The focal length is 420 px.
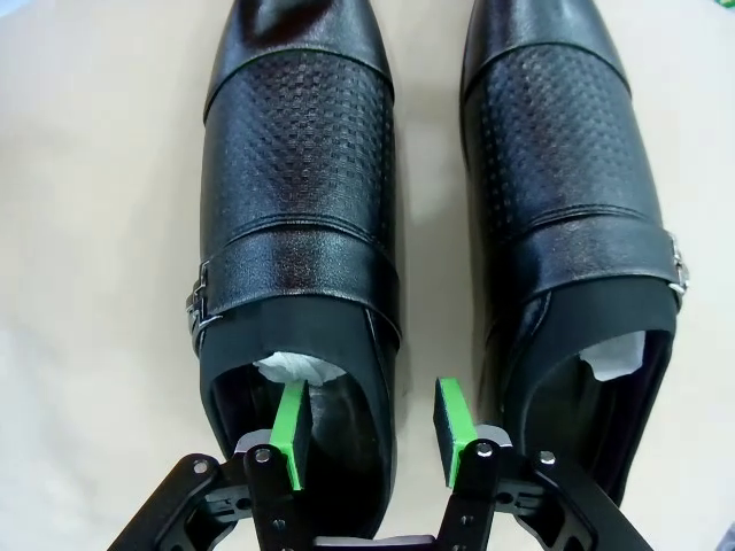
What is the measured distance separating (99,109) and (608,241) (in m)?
0.25

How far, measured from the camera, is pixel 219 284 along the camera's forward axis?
0.12 meters

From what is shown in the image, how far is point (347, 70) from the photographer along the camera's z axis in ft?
0.47

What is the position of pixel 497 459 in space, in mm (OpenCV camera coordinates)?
(32, 43, 93)

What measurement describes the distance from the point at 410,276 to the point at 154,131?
0.16 m

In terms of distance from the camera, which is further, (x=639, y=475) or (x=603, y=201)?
(x=639, y=475)

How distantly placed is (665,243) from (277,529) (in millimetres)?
145

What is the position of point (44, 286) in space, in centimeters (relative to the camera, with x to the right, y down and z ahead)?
(-21.3, 0.2, 21.6)

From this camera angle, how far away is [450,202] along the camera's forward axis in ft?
0.64

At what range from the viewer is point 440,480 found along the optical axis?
9.40 inches

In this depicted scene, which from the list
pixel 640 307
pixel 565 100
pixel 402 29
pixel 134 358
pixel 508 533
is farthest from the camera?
pixel 508 533

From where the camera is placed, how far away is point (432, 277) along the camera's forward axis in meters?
0.21

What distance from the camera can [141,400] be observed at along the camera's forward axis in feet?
0.76

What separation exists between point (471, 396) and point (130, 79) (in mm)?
259

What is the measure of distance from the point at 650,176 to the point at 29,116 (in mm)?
339

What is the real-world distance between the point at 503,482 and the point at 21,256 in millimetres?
302

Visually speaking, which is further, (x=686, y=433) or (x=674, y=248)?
(x=686, y=433)

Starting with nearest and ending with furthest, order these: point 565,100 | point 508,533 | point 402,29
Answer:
point 565,100 → point 402,29 → point 508,533

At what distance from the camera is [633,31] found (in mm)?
166

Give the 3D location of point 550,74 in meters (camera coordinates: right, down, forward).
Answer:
(0.069, -0.079, 0.132)

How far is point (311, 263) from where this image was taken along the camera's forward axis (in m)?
0.12

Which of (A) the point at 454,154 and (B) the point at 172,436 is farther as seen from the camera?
(B) the point at 172,436

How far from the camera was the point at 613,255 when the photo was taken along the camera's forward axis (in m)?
0.11
